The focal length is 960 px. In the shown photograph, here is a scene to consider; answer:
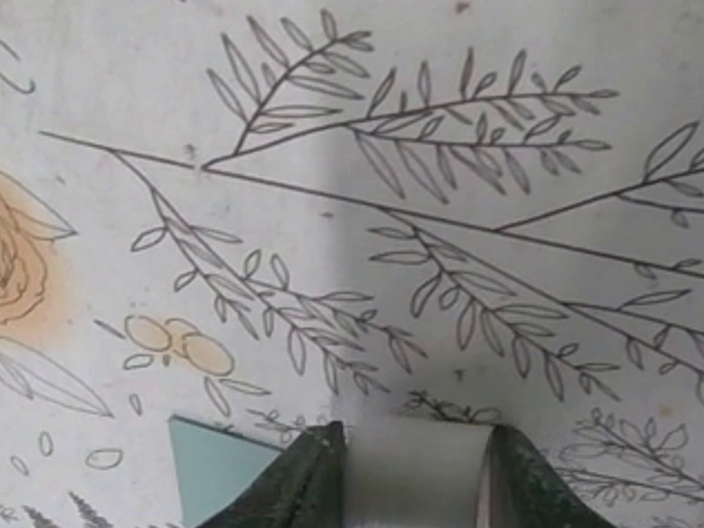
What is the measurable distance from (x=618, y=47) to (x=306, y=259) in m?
0.06

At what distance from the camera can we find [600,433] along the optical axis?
138mm

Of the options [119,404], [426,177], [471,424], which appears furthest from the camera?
[119,404]

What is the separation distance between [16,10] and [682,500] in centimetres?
11.5

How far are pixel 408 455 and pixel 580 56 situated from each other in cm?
7.0

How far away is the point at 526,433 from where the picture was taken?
14.4cm

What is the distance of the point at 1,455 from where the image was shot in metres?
0.21

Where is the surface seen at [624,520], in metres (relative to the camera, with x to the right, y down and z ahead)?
(0.044, 0.042, 0.150)

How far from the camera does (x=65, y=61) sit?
12.6 centimetres

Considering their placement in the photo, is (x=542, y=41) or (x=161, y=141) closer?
(x=542, y=41)

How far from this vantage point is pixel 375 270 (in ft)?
0.43

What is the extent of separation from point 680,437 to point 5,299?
0.369 feet

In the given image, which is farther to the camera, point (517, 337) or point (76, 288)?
point (76, 288)

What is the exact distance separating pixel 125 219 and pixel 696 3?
85 millimetres

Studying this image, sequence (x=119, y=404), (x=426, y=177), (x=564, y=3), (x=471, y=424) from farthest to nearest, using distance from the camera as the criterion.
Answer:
1. (x=119, y=404)
2. (x=471, y=424)
3. (x=426, y=177)
4. (x=564, y=3)

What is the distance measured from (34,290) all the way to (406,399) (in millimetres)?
64

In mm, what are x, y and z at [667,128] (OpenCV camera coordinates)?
(34, -15, 102)

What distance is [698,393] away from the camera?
0.415ft

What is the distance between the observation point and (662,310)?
119mm

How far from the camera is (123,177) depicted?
137mm

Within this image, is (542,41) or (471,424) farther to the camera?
(471,424)

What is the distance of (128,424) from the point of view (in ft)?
0.60

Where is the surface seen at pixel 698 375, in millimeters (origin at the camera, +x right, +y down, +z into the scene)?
(46, 15, 124)
